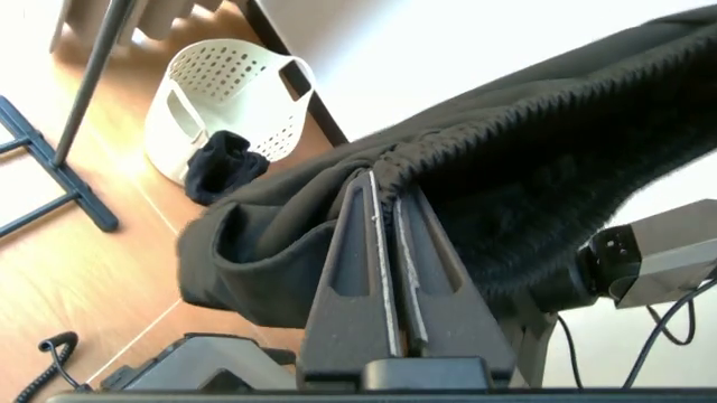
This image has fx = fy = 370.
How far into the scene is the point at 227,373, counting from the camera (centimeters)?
roughly 80 cm

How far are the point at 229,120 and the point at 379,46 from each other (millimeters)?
roughly 587 mm

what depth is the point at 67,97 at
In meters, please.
roughly 0.98 m

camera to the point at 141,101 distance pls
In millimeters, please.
roughly 1120 mm

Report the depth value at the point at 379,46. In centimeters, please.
roughly 130 cm

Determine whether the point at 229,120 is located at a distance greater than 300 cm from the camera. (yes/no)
no

